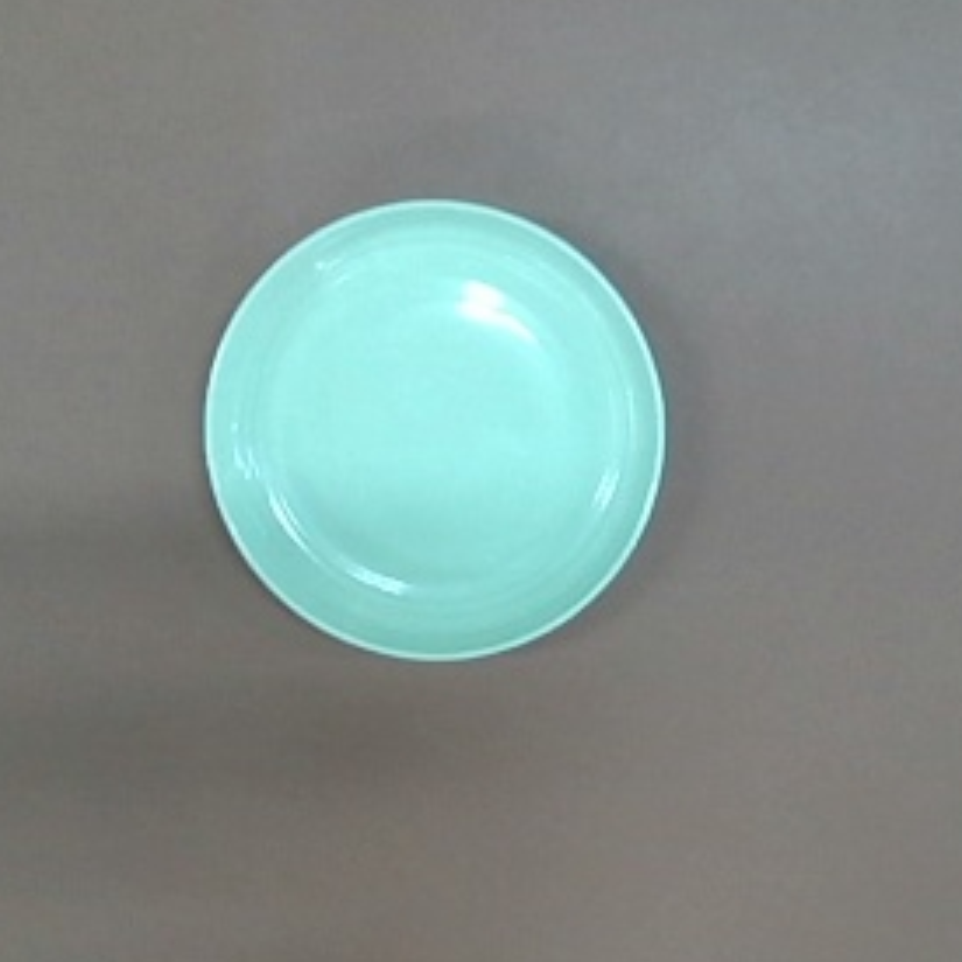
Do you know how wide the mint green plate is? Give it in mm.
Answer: Roughly 197 mm
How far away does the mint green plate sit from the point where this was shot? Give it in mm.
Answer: Roughly 603 mm
